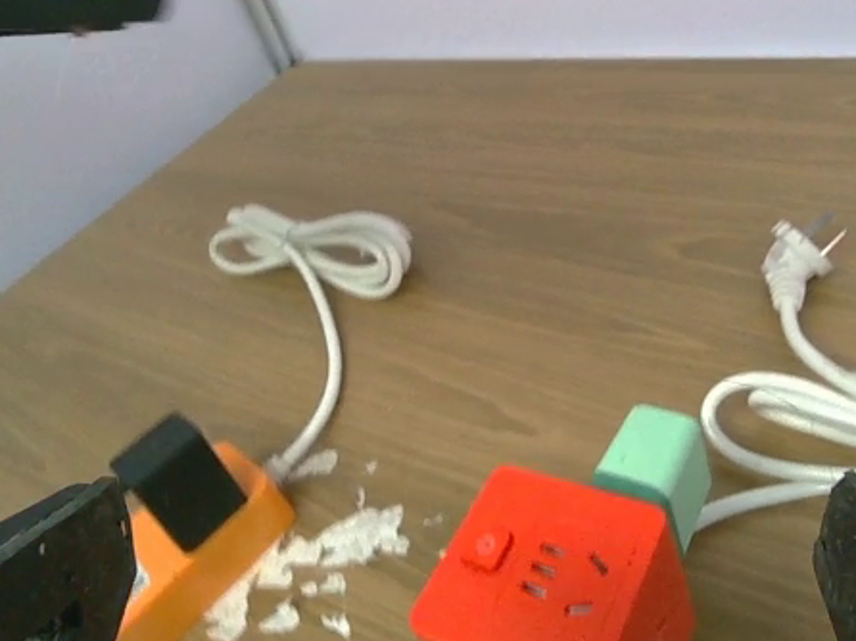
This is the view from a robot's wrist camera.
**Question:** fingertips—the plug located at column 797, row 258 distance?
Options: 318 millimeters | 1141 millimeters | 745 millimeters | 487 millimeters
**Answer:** 318 millimeters

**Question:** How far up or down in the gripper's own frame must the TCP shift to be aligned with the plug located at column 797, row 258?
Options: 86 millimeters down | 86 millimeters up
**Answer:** 86 millimeters down

